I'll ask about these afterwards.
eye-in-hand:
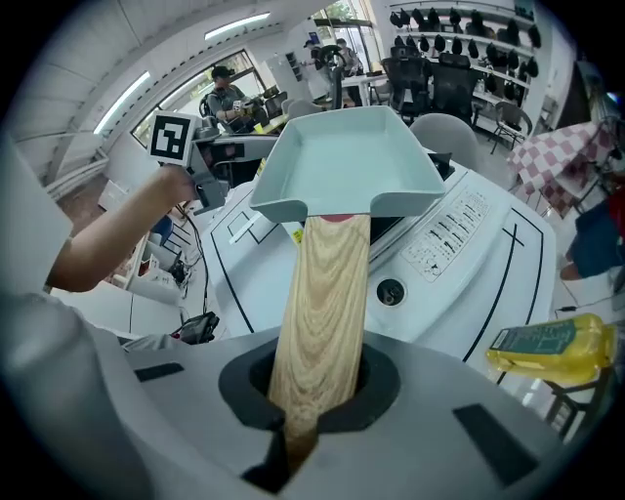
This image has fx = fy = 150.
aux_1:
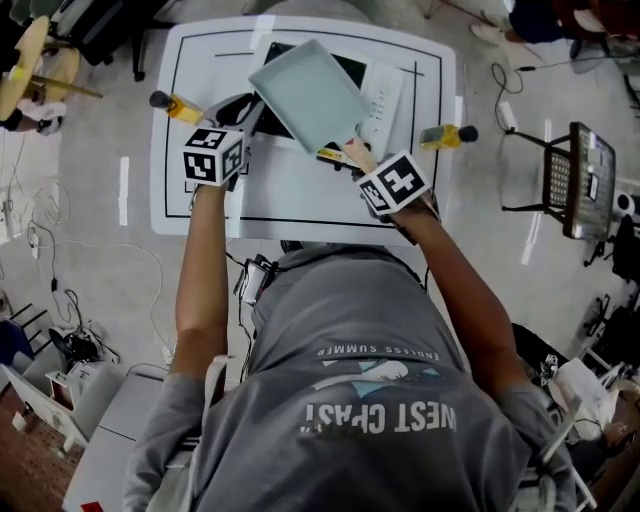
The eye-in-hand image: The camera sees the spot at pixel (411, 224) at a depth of 13 cm.
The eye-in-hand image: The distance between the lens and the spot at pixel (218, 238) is 40 cm.
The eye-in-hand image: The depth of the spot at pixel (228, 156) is 17 cm.
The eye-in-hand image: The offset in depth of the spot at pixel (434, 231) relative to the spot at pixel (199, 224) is -214 cm.
